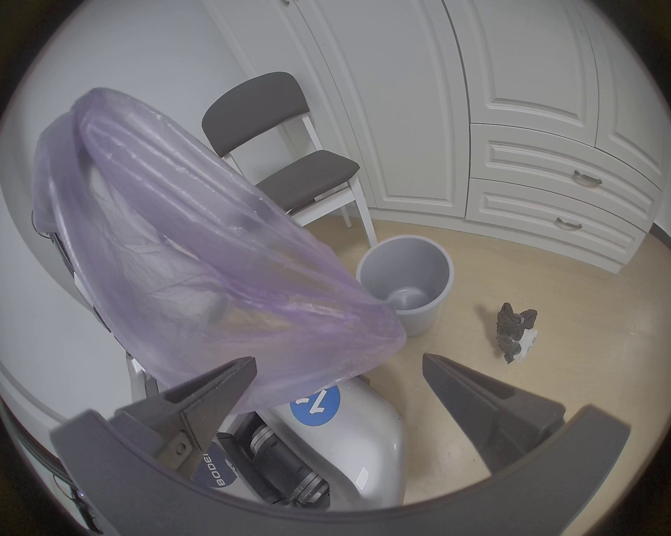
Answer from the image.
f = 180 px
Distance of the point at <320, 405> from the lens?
27.0 cm
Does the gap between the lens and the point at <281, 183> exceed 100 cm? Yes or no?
no
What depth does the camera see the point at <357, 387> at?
29.4 cm
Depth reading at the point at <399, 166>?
61.0 cm
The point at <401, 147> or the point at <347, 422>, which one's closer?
the point at <347, 422>
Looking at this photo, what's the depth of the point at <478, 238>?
62.9 cm
